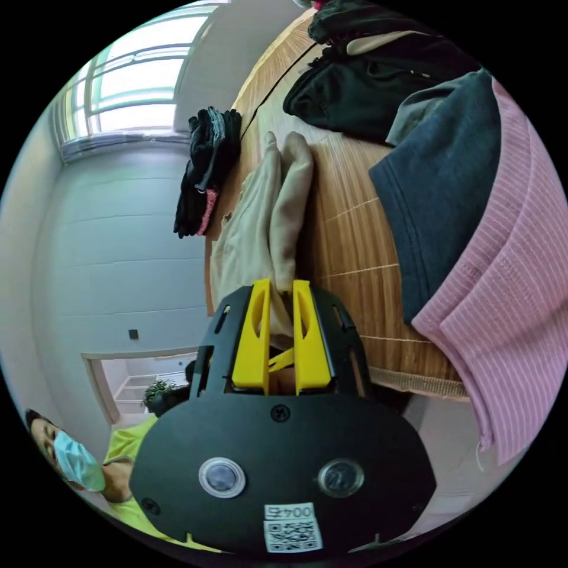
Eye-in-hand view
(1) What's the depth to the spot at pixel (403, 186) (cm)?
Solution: 8.2
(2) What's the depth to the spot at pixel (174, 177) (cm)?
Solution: 128.8
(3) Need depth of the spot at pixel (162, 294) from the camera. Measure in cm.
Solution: 125.4
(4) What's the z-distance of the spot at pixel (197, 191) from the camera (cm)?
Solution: 60.9
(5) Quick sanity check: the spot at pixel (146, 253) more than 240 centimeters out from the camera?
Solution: No.
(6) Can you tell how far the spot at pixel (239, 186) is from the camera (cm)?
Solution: 42.1
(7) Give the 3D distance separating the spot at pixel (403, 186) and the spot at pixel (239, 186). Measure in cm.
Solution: 46.5
